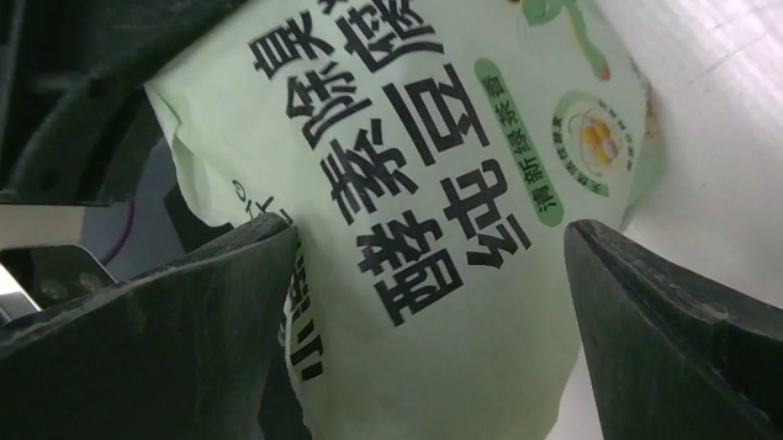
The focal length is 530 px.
Q: How far in front of the tool tip does the bag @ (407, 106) sit along the gripper's pointing direction, ignoring sideways offset (inches)? A rough figure will do. Tell me briefly.
A: 1 in ahead.
